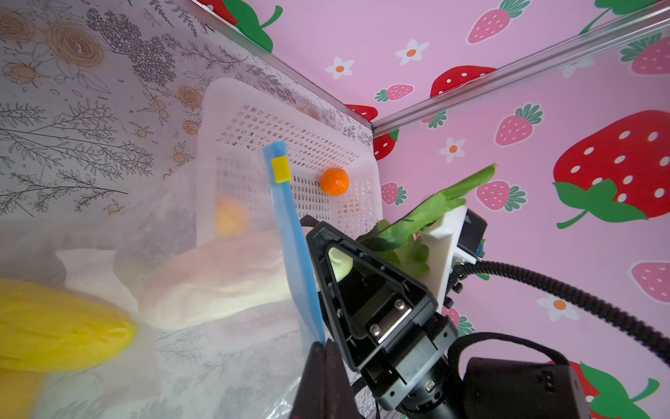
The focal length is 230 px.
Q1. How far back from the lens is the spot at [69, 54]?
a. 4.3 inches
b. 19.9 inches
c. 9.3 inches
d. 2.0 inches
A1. c

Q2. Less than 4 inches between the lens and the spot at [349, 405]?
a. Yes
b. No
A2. a

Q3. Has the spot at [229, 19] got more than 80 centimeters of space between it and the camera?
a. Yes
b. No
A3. b

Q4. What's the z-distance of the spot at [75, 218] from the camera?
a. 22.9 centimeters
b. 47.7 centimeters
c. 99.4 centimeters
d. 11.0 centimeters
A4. a

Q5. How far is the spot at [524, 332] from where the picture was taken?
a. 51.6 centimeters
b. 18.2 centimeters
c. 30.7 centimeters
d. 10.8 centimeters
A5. a

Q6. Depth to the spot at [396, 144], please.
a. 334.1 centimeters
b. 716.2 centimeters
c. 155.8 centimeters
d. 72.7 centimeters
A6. d

